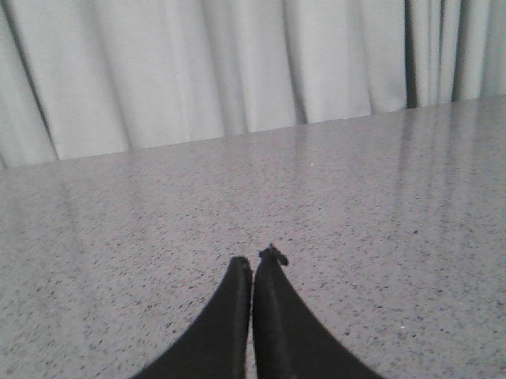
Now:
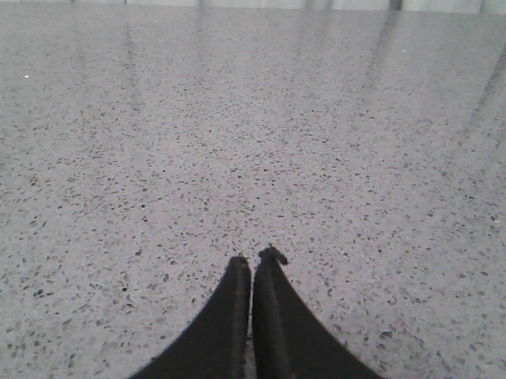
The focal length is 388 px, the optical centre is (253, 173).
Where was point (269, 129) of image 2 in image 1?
[198, 272]
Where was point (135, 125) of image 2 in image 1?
[69, 296]
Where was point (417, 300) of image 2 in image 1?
out of view
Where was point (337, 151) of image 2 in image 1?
hidden
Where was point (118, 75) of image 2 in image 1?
[52, 242]
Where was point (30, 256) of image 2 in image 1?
out of view
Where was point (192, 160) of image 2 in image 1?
[125, 325]
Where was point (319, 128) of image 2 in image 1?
hidden
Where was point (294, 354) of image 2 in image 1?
on the gripper
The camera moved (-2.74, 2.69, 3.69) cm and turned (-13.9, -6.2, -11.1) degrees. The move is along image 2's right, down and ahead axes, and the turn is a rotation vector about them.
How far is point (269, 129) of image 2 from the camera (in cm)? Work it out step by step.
Match in image 1: (198, 272)
Lens distortion: small
With the camera's turn undone = (198, 272) rotated by (13.9, 6.2, 11.1) degrees = (233, 168)
Shift in y = 168 - 129 = 39 px
Pixels from centre = 168 - 173 = -5 px
Depth = (focal length * move down - pixels from centre * move ahead) / shift = (388 * 2.69 - (-5) * 3.69) / 39 = (1043.72 - (-18.45)) / 39 = 1062.17 / 39 = 27.2 cm
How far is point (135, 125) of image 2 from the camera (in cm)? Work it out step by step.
Match in image 1: (69, 296)
Lens distortion: small
With the camera's turn undone = (69, 296) rotated by (13.9, 6.2, 11.1) degrees = (114, 165)
Shift in y = 165 - 125 = 40 px
Pixels from centre = 165 - 173 = -8 px
Depth = (focal length * move down - pixels from centre * move ahead) / shift = (388 * 2.69 - (-8) * 3.69) / 40 = (1043.72 - (-29.52)) / 40 = 1073.24 / 40 = 26.8 cm
